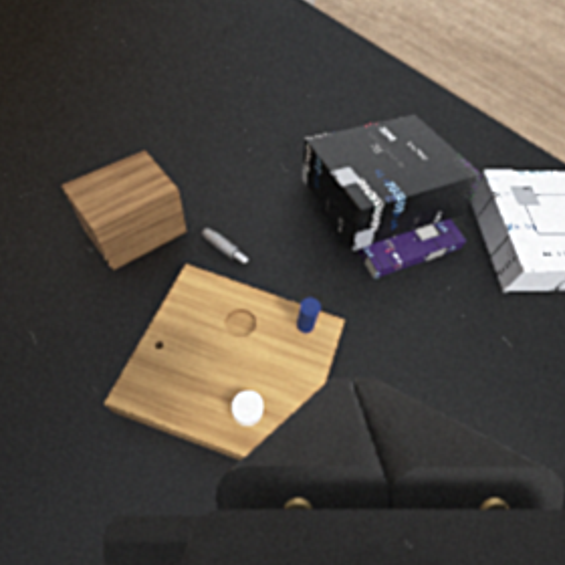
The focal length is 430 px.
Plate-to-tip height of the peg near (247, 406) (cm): 1.1
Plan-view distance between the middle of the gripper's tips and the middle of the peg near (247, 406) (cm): 4.1
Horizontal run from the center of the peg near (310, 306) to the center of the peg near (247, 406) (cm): 6.5
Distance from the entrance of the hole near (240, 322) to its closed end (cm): 0.6
